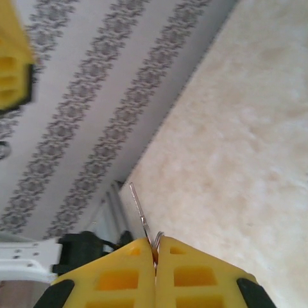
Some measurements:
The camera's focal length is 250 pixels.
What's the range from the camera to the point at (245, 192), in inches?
14.0 in
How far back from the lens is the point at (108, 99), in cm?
66.5 cm
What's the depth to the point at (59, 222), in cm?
75.5 cm
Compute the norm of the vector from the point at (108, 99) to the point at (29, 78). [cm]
53.5 cm
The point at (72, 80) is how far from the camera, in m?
0.620 m
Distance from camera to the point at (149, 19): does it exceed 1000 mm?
no
